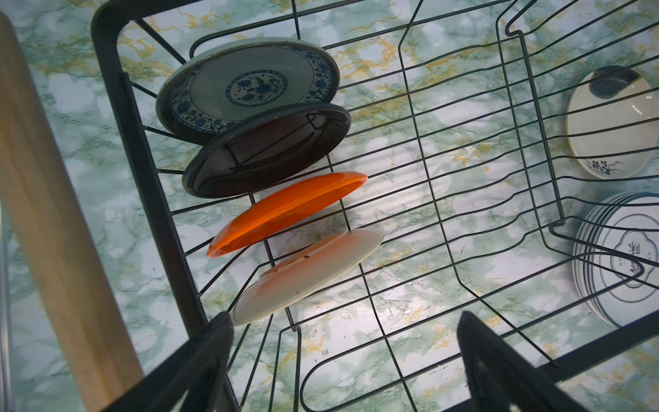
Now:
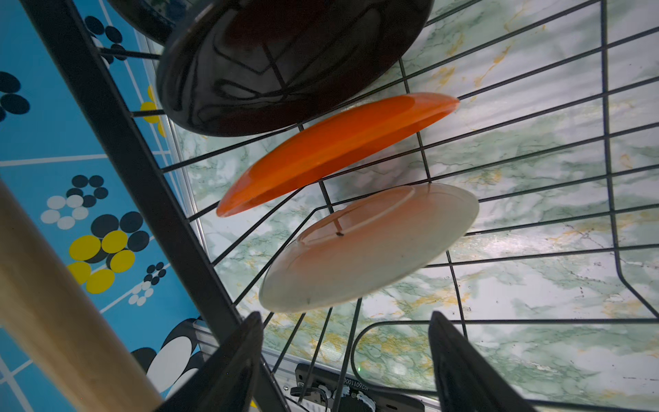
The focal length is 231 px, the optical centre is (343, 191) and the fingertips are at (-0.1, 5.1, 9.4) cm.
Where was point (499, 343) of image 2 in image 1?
[354, 377]
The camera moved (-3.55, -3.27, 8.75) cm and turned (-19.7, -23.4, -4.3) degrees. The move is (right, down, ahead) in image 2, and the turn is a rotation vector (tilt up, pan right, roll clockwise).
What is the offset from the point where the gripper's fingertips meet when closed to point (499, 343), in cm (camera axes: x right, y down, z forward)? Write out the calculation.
Match in image 1: (354, 377)
Lens distortion: small
With the camera's turn undone = (354, 377) rotated by (19.7, 23.4, 4.3) degrees = (434, 284)
Shift in x = 434 − 499 = -65 px
Pixels from centre = 434 − 343 = 91 px
Depth = (focal length × move right − pixels from centre × move ahead) / shift = (231 × (-3.55) − 91 × 8.75) / (-65) = (-820.05 − 796.25) / (-65) = -1616.3 / (-65) = 24.9 cm
Right of the camera ≈ 16.7 cm
Down from the camera ≈ 15.4 cm
From the fingertips = (right, down, depth) − fingertips = (16.7, 15.4, 24.9) − (-0.1, 5.1, 9.4) = (16.8, 10.3, 15.5) cm
Between the fingers? no
